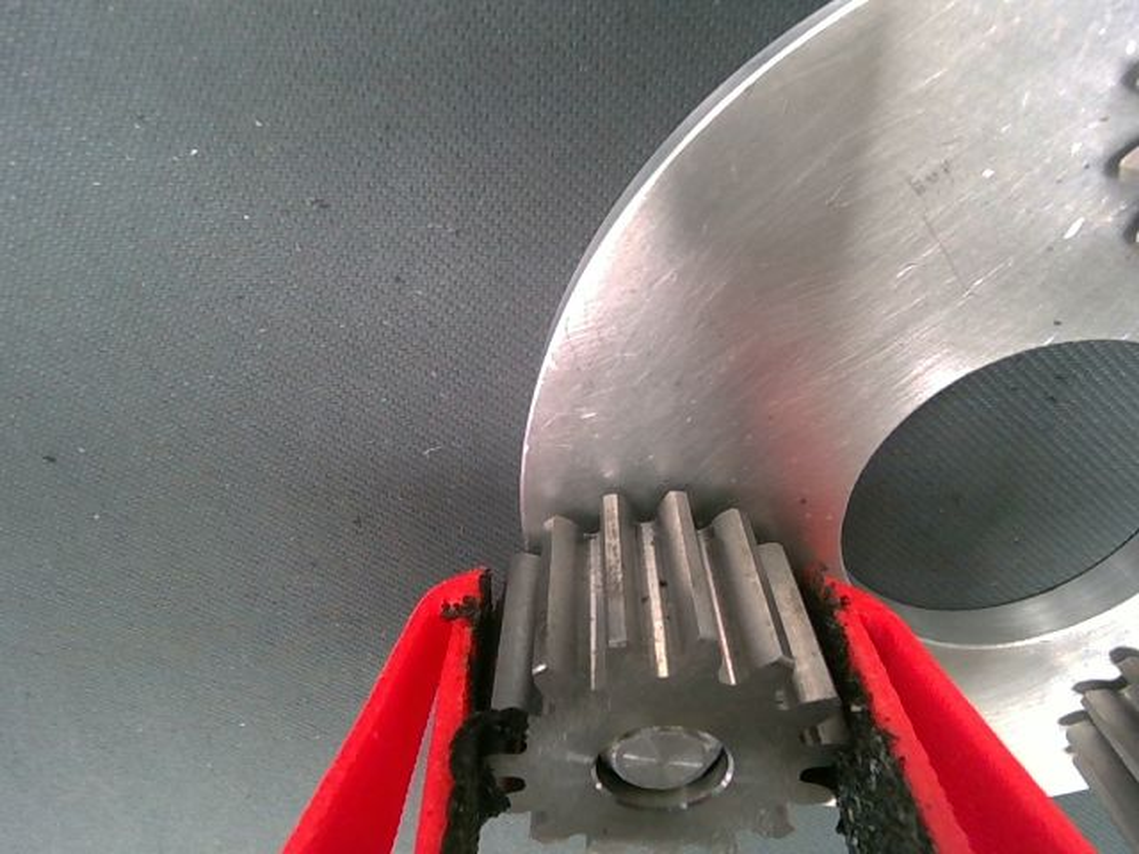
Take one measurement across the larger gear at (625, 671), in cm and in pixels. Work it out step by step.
Real size ≈ 3.6 cm
Edges: (497, 671), (826, 671)
Size in pixels = 826 − 497 = 329 px
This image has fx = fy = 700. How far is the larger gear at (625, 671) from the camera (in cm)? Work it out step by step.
Distance = focal length × real size / size in pixels = 700 × 3.6 / 329 = 7.7 cm
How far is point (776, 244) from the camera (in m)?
0.08
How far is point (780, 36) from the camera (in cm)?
7.1
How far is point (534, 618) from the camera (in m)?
0.08
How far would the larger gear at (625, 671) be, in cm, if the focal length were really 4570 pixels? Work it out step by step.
Distance = focal length × real size / size in pixels = 4570 × 3.6 / 329 = 50.0 cm
